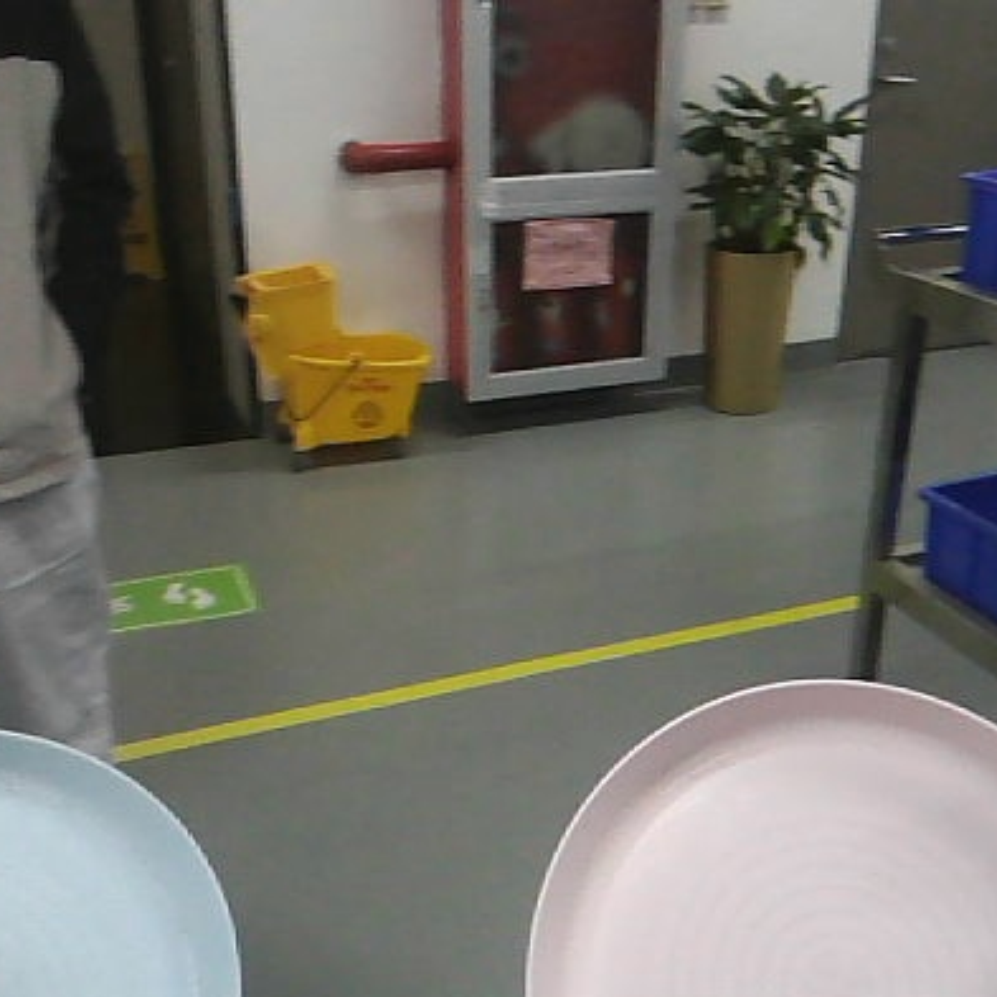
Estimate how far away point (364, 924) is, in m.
1.944
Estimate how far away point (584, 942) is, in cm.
39.4
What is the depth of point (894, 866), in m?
0.389
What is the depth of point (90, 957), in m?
0.408
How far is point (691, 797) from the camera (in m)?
0.409
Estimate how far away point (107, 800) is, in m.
0.429
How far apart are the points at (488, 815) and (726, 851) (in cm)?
178.7
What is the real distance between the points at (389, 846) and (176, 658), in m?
0.505
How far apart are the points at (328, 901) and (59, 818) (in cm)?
164.5
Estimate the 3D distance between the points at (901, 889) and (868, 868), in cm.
1.1
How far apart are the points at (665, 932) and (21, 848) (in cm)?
21.7
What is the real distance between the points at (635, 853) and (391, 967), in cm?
154.0
